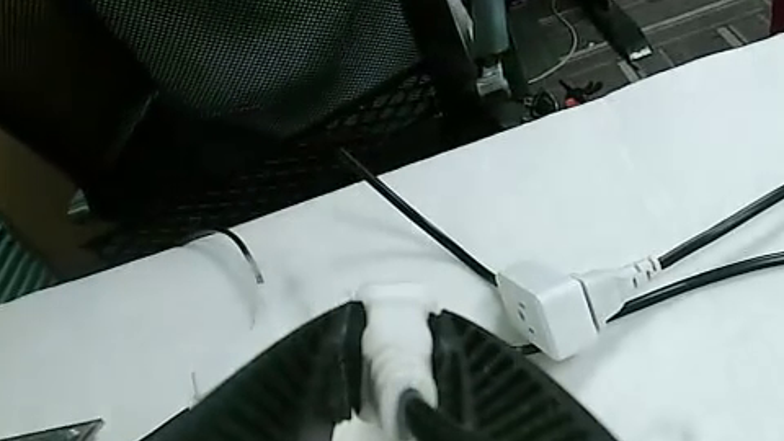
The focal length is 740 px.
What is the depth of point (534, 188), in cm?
39.5
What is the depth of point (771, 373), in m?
0.276
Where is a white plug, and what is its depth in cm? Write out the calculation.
Pixel: (387, 350)
Edges: (364, 362), (432, 363)
Apparent size = √((432 - 364)² + (363 - 362)²) = 68 px
Real size ≈ 1.1 cm
Depth = focal length × real size / apparent size = 740 × 1.1 / 68 = 12.0 cm
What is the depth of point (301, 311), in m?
0.390
